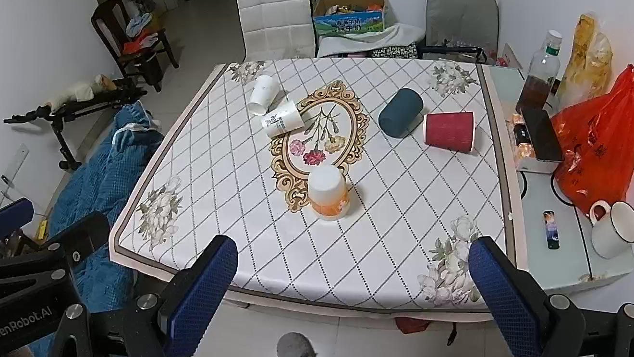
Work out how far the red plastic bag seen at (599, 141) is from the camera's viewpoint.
About 19.2 in
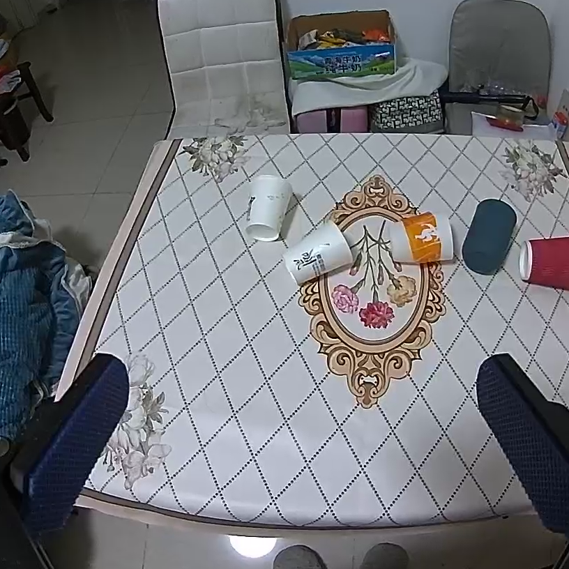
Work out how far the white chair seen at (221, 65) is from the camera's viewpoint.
About 53.2 in
